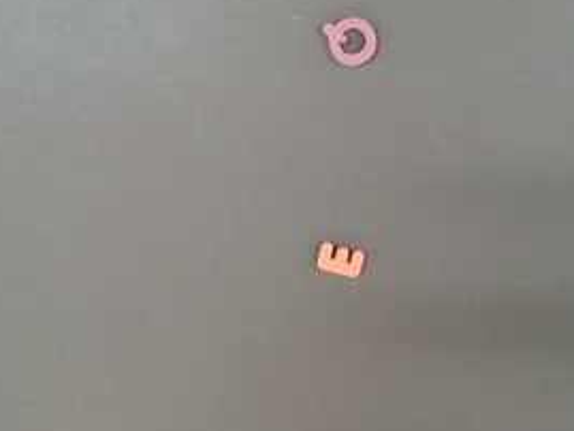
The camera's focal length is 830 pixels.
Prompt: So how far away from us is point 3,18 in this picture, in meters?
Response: 0.588 m

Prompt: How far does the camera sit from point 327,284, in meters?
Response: 0.614 m

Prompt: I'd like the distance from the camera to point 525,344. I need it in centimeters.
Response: 61.8 cm

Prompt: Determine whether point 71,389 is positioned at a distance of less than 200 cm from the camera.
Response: Yes

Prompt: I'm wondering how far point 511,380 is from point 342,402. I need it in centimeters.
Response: 12.7 cm

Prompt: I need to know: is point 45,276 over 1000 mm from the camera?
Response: No

